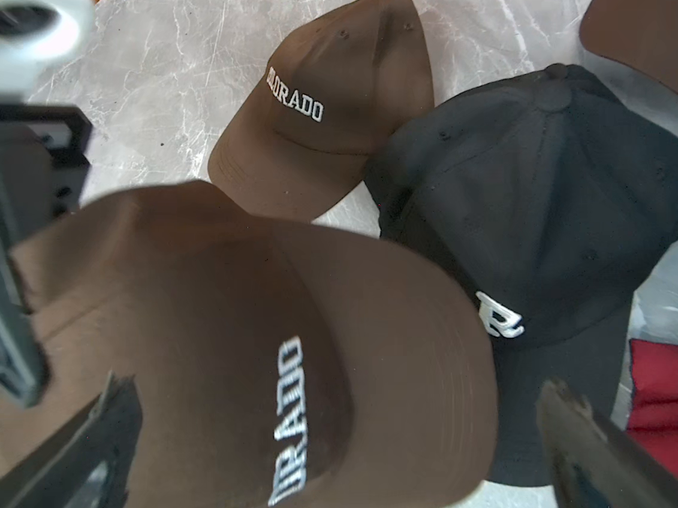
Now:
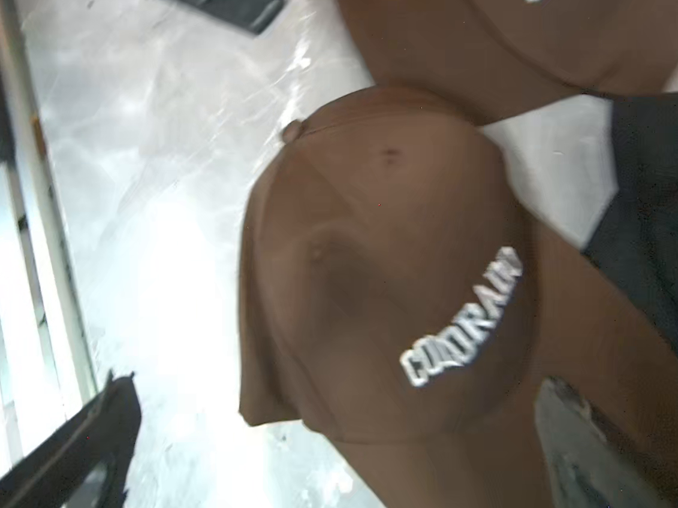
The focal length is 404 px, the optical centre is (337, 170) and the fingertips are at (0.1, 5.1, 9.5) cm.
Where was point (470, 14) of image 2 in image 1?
[290, 144]
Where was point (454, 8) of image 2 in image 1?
[279, 144]
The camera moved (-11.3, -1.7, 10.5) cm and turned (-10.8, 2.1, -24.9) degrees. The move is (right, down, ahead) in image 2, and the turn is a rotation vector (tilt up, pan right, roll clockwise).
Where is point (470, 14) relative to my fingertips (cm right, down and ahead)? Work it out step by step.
Same point in image 1: (290, 144)
Lens distortion: small
Corrected for the turn = (290, 144) rotated by (10.8, -2.1, 24.9) degrees = (306, 46)
Shift in x = 306 − 470 = -164 px
Pixels from centre = 306 − 337 = -31 px
Depth = (focal length × move right − pixels from centre × move ahead) ÷ shift = (404 × (-11.3) − (-31) × 10.5) ÷ (-164) = (-4565.2 − (-325.5)) ÷ (-164) = -4239.7 ÷ (-164) = 25.9 cm
Right of the camera ≈ 8.6 cm
Down from the camera ≈ -9.3 cm
From the fingertips = (right, down, depth) − fingertips = (8.6, -9.3, 25.9) − (0.1, 5.1, 9.5) = (8.5, -14.4, 16.4) cm
Between the fingers? no
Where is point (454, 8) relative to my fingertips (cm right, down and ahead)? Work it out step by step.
Same point in image 1: (279, 144)
Lens distortion: small
Corrected for the turn = (279, 144) rotated by (10.8, -2.1, 24.9) degrees = (296, 41)
Shift in x = 296 − 454 = -158 px
Pixels from centre = 296 − 337 = -41 px
Depth = (focal length × move right − pixels from centre × move ahead) ÷ shift = (404 × (-11.3) − (-41) × 10.5) ÷ (-158) = (-4565.2 − (-430.5)) ÷ (-158) = -4134.7 ÷ (-158) = 26.2 cm
Right of the camera ≈ 7.6 cm
Down from the camera ≈ -9.8 cm
From the fingertips = (right, down, depth) − fingertips = (7.6, -9.8, 26.2) − (0.1, 5.1, 9.5) = (7.5, -14.9, 16.7) cm
Between the fingers? no
